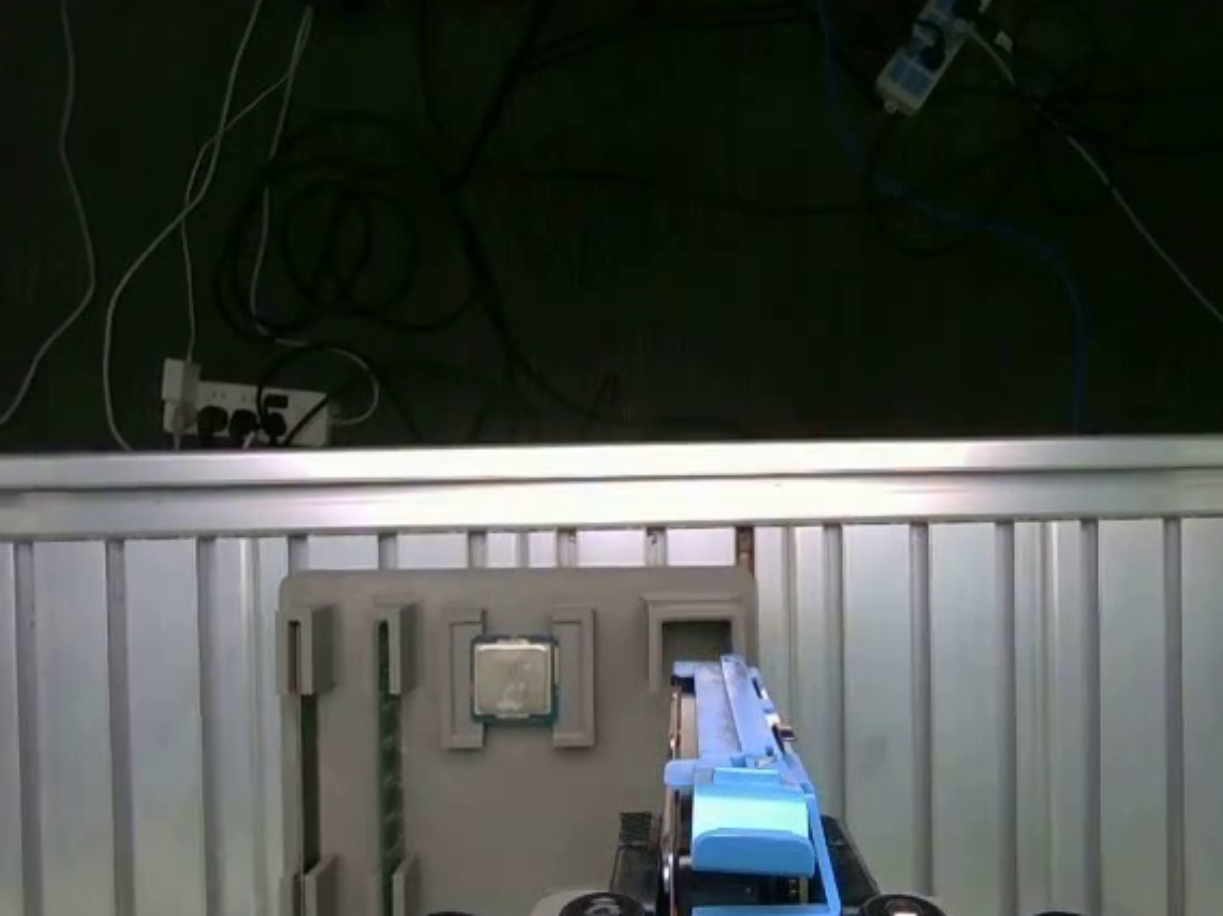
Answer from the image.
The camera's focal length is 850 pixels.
If the fingers spread to 5.5 cm, is the processor chip at column 512, row 669 too wide for them?
1) Yes 2) No
Answer: 2
When the processor chip at column 512, row 669 is moved to the power strip at column 198, row 407, does it go right or left in the photo?
1) left 2) right
Answer: 1
Ignoring left and right, is the processor chip at column 512, row 669 up or down from the power strip at column 198, row 407 in the picture?
1) up 2) down
Answer: 2
Is the processor chip at column 512, row 669 farther from the camera or closer to it than the power strip at column 198, row 407?
1) closer 2) farther
Answer: 1
